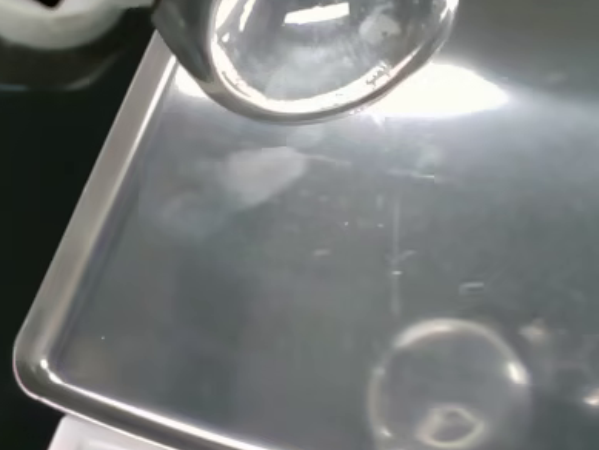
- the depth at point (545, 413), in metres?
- around 0.200 m
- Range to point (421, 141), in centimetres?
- around 24.4 cm
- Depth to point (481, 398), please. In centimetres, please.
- around 20.5 cm
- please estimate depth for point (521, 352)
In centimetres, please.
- around 20.8 cm
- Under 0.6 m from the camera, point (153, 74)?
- yes
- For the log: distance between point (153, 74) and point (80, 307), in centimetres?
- around 7.9 cm
